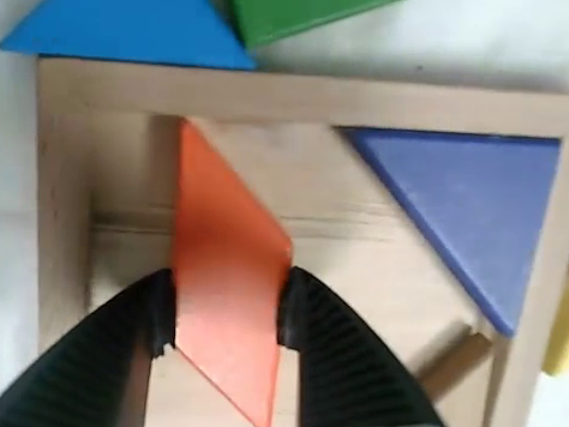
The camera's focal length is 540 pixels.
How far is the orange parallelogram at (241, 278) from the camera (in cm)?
12.6
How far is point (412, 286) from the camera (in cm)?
14.1
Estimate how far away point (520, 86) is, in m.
0.13
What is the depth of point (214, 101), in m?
0.11
